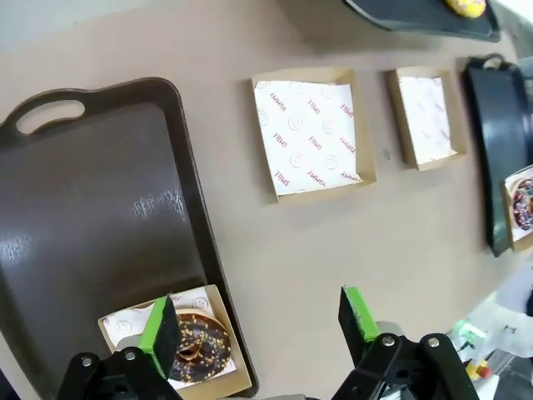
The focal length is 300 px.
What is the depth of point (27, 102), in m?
0.222
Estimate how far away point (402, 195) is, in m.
0.405
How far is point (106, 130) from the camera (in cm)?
27.7
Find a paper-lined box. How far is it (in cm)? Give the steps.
Pixel: (311, 117)
Opposite edges: (302, 68), (326, 195)
Apparent size = √((326 - 302)² + (195 - 68)²) = 129 px
Physical size ≈ 15.1 cm
Distance from the camera = focal length · physical size / apparent size = 300 · 15.1 / 129 = 35.1 cm
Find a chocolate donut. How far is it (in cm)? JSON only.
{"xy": [202, 356], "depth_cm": 29.2}
